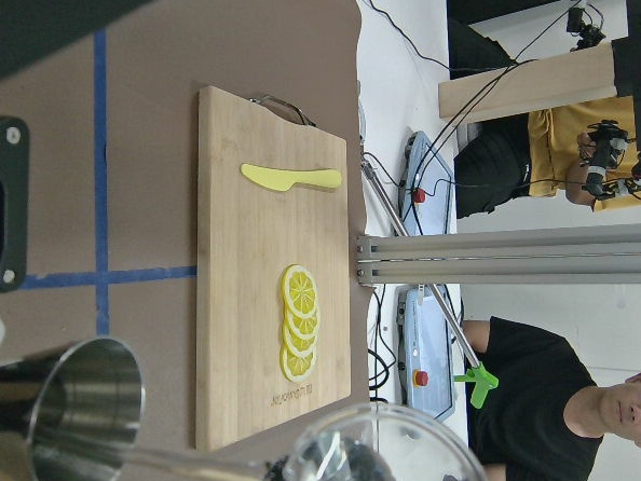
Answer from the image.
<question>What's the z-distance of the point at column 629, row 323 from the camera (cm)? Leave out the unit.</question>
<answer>215.1</answer>
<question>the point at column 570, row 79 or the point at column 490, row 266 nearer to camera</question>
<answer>point at column 490, row 266</answer>
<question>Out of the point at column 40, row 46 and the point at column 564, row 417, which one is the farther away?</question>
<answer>point at column 564, row 417</answer>
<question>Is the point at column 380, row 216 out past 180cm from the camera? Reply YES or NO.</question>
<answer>NO.</answer>
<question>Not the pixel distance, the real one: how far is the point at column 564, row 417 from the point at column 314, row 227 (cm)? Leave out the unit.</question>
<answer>116.8</answer>
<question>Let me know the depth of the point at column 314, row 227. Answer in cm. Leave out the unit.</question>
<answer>58.3</answer>
